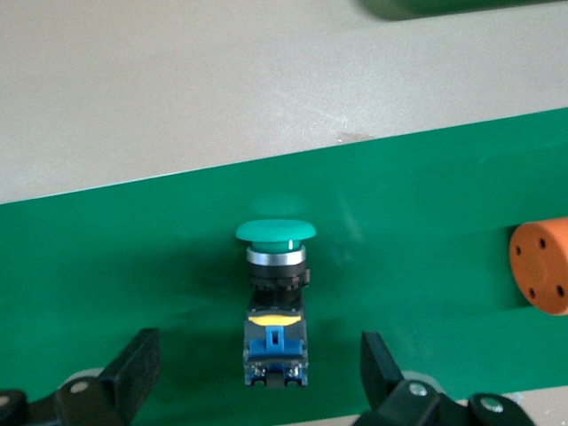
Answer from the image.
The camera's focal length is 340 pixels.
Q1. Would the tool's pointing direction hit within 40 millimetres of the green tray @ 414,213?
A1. no

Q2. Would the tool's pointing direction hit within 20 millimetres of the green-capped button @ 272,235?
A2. no

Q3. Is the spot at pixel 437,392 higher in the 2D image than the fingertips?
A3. No.

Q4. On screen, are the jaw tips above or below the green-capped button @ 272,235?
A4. Below.

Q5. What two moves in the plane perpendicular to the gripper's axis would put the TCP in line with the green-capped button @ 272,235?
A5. Right by 4 millimetres / up by 49 millimetres.

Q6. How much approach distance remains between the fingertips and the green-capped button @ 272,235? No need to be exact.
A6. About 8 millimetres.

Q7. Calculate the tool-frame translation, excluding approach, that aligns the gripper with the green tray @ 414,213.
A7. Right by 78 millimetres / up by 58 millimetres.

